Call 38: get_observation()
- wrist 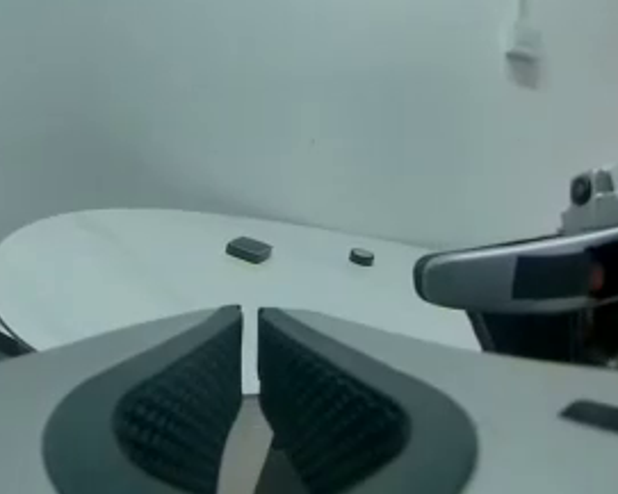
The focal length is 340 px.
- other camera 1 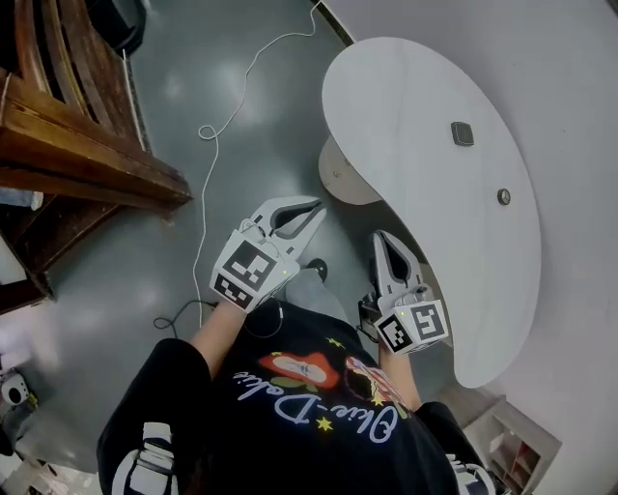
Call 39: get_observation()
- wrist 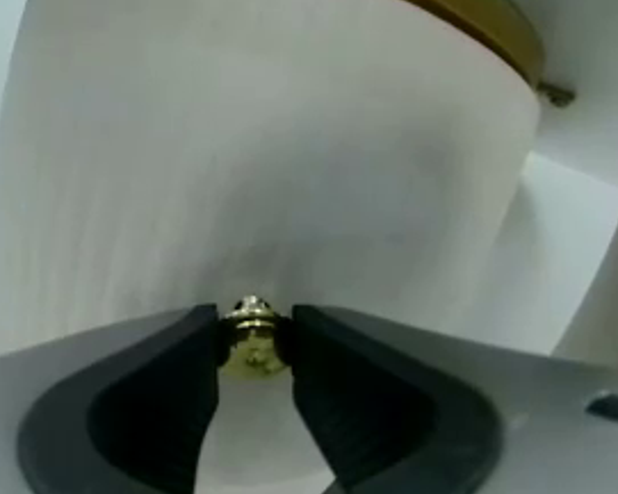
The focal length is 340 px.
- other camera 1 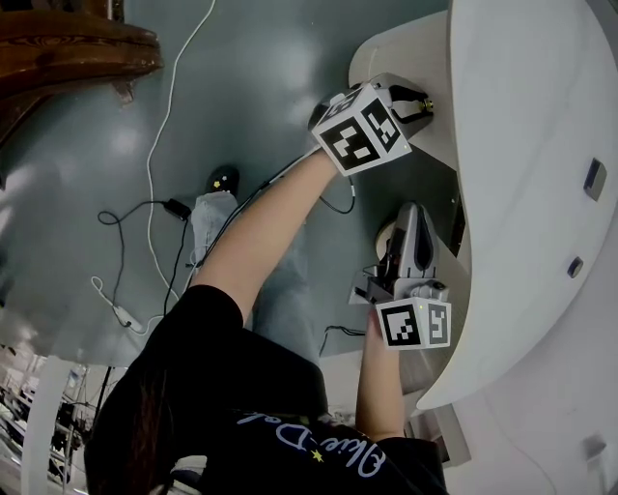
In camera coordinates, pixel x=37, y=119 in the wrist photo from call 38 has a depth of 79.5 cm.
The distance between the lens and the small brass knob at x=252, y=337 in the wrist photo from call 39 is 11.4 cm.
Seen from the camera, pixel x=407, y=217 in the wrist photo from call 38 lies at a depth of 91.5 cm.
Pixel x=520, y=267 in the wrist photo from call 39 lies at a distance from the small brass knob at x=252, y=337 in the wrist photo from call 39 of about 76.6 cm.
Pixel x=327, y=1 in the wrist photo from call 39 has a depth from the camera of 8.5 cm.
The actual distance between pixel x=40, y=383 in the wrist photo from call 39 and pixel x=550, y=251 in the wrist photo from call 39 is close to 85.9 cm.
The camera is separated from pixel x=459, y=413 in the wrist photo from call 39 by 6.5 cm.
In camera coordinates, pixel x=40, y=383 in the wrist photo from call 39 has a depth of 6.2 cm.
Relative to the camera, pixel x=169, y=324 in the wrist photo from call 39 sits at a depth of 10.1 cm.
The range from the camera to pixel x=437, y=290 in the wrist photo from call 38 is 17.3 cm.
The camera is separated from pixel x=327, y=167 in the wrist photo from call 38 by 86.3 cm.
